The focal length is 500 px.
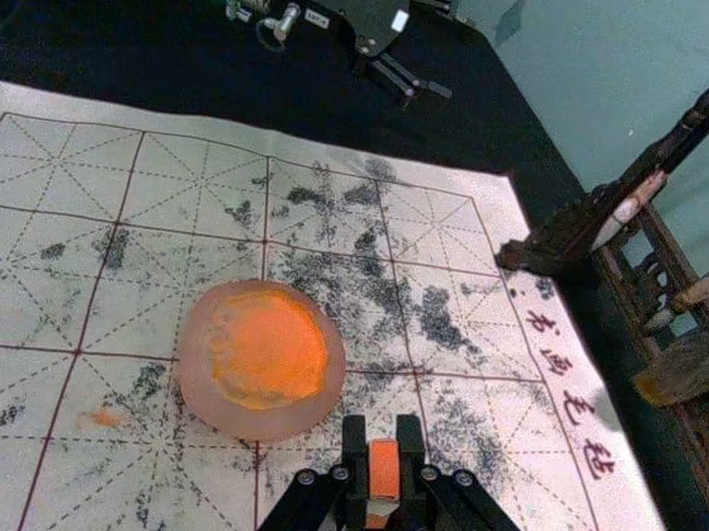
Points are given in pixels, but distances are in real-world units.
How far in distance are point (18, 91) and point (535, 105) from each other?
1.885 feet

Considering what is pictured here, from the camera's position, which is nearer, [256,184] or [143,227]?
[143,227]

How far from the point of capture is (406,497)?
0.470 ft

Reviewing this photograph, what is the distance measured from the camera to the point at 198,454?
0.252m

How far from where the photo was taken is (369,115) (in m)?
0.522

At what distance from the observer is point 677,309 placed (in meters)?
0.292

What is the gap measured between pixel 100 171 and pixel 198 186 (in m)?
0.068

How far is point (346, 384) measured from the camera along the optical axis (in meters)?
0.305

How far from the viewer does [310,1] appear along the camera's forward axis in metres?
0.350

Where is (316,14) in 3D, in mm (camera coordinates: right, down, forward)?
(-27, -179, 355)

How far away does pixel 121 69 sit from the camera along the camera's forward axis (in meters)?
0.448

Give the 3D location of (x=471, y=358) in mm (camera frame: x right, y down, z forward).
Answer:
(81, 64, 346)

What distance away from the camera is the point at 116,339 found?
28.0 centimetres

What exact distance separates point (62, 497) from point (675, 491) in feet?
1.167

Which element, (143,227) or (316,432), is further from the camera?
(143,227)

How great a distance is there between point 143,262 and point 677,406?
33.7 cm

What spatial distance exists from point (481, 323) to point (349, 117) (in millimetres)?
257

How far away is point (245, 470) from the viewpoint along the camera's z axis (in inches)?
9.97

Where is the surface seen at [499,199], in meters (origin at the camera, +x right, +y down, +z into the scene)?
(0.142, -0.065, 0.490)

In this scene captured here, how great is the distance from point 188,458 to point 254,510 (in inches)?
1.65

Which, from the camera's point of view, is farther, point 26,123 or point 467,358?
point 26,123

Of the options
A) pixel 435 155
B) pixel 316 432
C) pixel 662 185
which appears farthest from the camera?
pixel 435 155

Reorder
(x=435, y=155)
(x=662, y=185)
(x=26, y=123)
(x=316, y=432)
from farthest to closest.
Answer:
1. (x=435, y=155)
2. (x=26, y=123)
3. (x=662, y=185)
4. (x=316, y=432)
